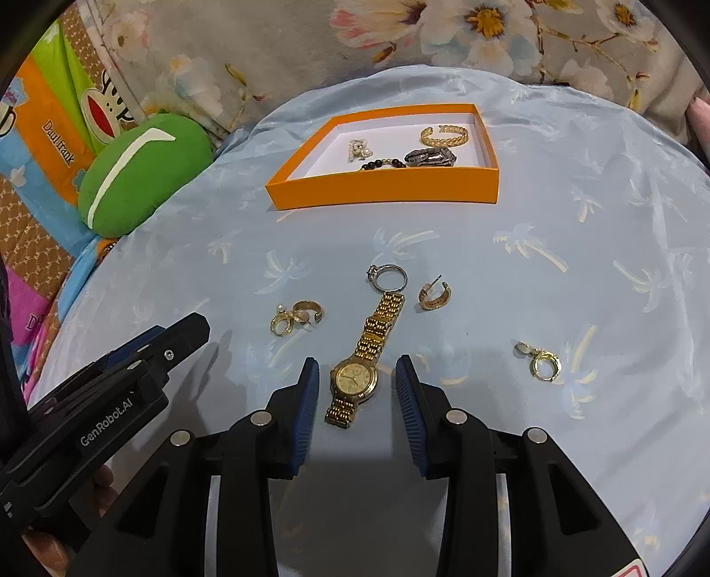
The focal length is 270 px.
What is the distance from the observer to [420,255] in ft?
0.565

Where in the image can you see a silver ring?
(389, 278)

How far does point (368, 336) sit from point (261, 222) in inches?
7.07

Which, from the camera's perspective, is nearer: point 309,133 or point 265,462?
point 265,462

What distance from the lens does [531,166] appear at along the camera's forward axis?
0.211 metres

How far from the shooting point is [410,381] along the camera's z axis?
102 mm

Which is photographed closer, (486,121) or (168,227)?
(486,121)

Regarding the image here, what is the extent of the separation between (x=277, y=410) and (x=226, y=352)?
3.81 inches

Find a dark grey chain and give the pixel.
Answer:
(431,158)

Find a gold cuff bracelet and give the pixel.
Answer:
[444,136]

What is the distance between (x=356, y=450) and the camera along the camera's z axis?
0.355ft

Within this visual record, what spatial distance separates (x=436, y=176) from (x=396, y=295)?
4.07 inches

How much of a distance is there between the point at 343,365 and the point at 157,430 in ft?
0.453

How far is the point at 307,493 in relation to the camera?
9.8 cm

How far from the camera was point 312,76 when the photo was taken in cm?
39.2

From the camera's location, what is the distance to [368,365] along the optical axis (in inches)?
5.02

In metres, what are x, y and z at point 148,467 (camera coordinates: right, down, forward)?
(-0.056, 0.045, 0.047)

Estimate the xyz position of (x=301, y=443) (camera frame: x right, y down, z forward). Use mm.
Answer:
(-17, 44, 74)

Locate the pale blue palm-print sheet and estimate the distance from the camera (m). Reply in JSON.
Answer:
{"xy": [555, 187], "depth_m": 0.186}

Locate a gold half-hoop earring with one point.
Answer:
(435,295)

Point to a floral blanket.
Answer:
[275,49]

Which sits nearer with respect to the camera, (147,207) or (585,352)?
(585,352)

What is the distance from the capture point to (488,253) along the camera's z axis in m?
0.160
